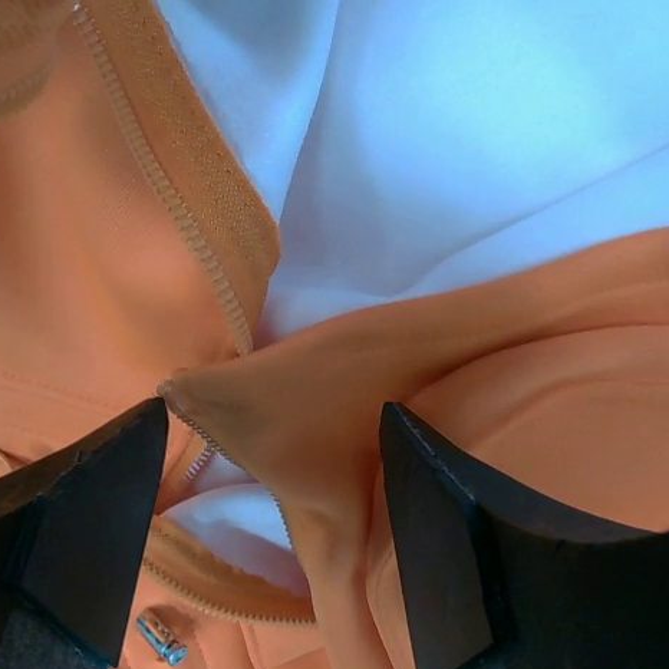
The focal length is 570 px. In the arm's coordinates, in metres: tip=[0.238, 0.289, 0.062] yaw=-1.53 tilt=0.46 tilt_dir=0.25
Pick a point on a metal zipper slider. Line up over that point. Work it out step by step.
Metal zipper slider: at (172, 652)
Going straight down, the gripper lands at: (271, 411)
Error right in the image ≈ -0.044 m
Error up in the image ≈ -0.119 m
Image right, in the arm's axes = (cos(yaw), sin(yaw)) = (cos(-1.53), sin(-1.53)) = (0.041, -0.999)
Image up, in the arm's axes = (-sin(yaw), cos(yaw)) = (0.999, 0.041)
Move = error right · image right + error up · image up = -0.044 · (0.041, -0.999) + (-0.119) · (0.999, 0.041) = (-0.121, 0.039) m
Target = tip + move = (0.238, 0.289) + (-0.121, 0.039) = (0.117, 0.328) m
Length of the move = √((-0.121)² + 0.039²) = 0.127 m
Lined up already (within 0.02 m)? 0.127 ≥ 0.02, so no
